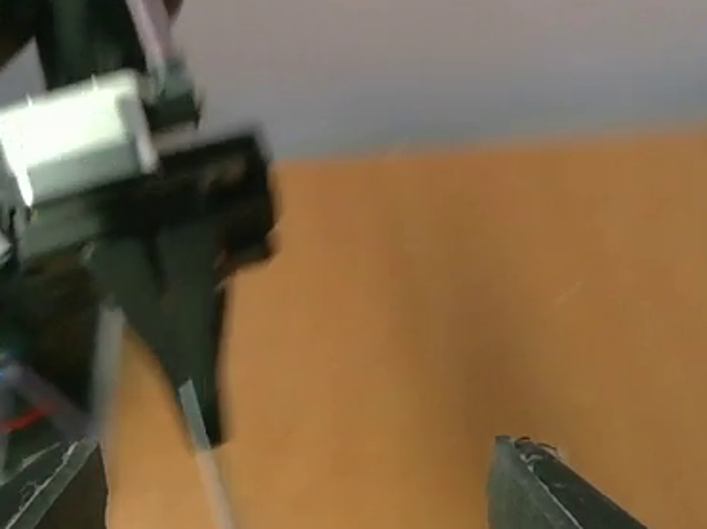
How far is the surface at (242, 339) from the surface at (504, 40), in centimetres? Tell me briefly.

My estimate is 42.1 cm.

Could you check which is nearer to the camera, the surface at (677, 46) or the surface at (242, 339)? Tell me briefly.

The surface at (242, 339) is nearer.

Do you think the surface at (342, 52) or the surface at (509, 429) is closer to the camera? Tell me briefly.

Pretty sure it's the surface at (509, 429).

Figure out whether the surface at (153, 311) or the surface at (544, 392) is nearer the camera. Tell me briefly.

The surface at (153, 311).

Range to the surface at (504, 40), in centimetres? Tell me briefly.

Somewhere near 79.0 cm.

